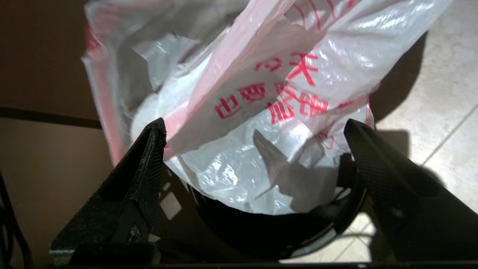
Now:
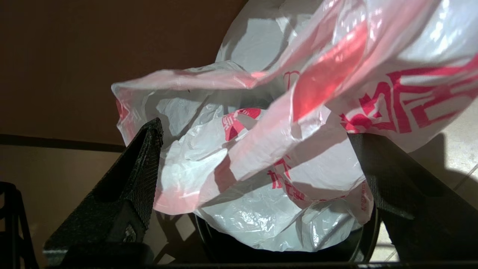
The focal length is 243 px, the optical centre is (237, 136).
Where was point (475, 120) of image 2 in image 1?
[449, 93]
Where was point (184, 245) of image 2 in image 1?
[170, 224]
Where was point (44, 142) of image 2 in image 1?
[20, 115]
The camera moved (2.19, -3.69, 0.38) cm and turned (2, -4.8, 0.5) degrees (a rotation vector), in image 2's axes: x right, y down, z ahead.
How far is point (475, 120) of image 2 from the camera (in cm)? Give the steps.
Same point in image 1: (449, 93)
Lens distortion: too large to triangulate
Estimated depth ≈ 37.2 cm
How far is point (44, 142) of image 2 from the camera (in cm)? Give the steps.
Same point in image 1: (20, 115)
Lens distortion: small
Without the rotation = (20, 115) rotated by (-2, 4.8, -0.5) degrees = (54, 126)
Shift in y = 126 − 142 = -16 px
Pixels from centre = 126 − 136 = -10 px
Depth = (focal length × move down − pixels from centre × move ahead) / shift = (243 × (-3.69) − (-10) × 0.38) / (-16) = (-896.67 − (-3.8)) / (-16) = -892.87 / (-16) = 55.8 cm
